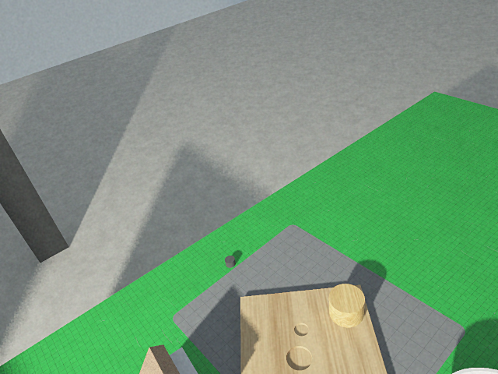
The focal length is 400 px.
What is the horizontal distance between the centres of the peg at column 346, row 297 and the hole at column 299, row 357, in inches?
About 4 in.

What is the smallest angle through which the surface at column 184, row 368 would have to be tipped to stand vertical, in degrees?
About 90°.

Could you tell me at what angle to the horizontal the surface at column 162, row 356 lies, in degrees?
About 35°.

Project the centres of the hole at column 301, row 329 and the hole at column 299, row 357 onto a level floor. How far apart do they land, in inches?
About 2 in.

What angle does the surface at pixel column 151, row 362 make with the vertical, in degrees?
About 35°.

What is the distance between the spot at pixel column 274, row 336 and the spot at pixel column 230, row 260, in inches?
About 7 in.

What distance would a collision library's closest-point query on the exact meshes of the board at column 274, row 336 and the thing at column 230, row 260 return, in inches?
About 3 in.

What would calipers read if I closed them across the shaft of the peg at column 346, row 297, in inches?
About 2 in.

